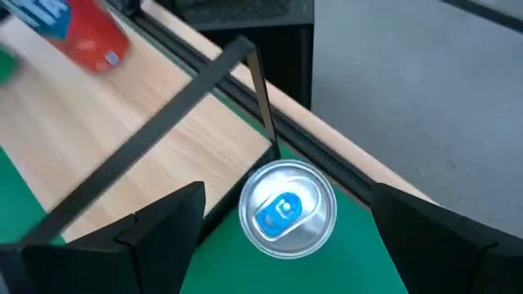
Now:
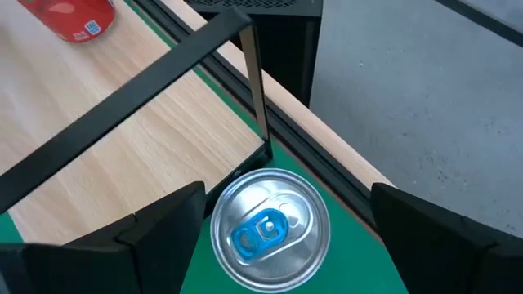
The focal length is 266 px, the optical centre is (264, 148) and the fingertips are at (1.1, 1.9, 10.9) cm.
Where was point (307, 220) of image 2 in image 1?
[316, 199]
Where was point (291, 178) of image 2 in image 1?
[301, 167]
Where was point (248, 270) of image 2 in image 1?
[272, 243]
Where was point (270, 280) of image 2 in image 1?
[290, 250]
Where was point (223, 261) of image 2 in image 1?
[252, 238]
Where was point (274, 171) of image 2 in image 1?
[287, 162]
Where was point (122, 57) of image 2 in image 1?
[139, 81]
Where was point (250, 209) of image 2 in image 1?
[270, 194]
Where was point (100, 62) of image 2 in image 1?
[120, 87]
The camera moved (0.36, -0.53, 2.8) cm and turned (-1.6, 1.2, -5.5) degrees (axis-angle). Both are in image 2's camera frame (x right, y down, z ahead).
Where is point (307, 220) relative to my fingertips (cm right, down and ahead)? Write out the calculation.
In image 1: (316, 199)
Lens distortion: small
Corrected for the turn = (316, 199) rotated by (1.6, -1.2, 5.5) degrees = (305, 196)
Parallax in y = 196 - 220 = -24 px
Pixels from centre = 196 - 148 = 48 px
Depth = (focal length * move down - pixels from centre * move ahead) / parallax = (266 * (-0.53) - 48 * 2.8) / (-24) = (-140.98 - 134.4) / (-24) = -275.38 / (-24) = 11.5 cm
Right of the camera = (x - centre x) * depth / focal length = (307 - 264) * 11.5 / 266 = 1.9 cm
Down from the camera = (y - centre y) * depth / focal length = (220 - 148) * 11.5 / 266 = 3.1 cm
From the fingertips = (right, down, depth) - fingertips = (1.9, 3.1, 11.5) - (1.1, 1.9, 10.9) = (0.8, 1.2, 0.6) cm
Between the fingers? maybe
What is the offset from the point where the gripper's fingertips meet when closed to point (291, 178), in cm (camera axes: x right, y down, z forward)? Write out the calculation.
In image 1: (301, 167)
Lens distortion: small
Corrected for the turn = (301, 167) rotated by (1.6, -1.2, 5.5) degrees = (294, 163)
Parallax in y = 163 - 178 = -15 px
Pixels from centre = 163 - 148 = 15 px
Depth = (focal length * move down - pixels from centre * move ahead) / parallax = (266 * (-0.53) - 15 * 2.8) / (-15) = (-140.98 - 42) / (-15) = -182.98 / (-15) = 12.2 cm
Right of the camera = (x - centre x) * depth / focal length = (291 - 264) * 12.2 / 266 = 1.2 cm
Down from the camera = (y - centre y) * depth / focal length = (178 - 148) * 12.2 / 266 = 1.4 cm
From the fingertips = (right, down, depth) - fingertips = (1.2, 1.4, 12.2) - (1.1, 1.9, 10.9) = (0.1, -0.5, 1.3) cm
Between the fingers? maybe
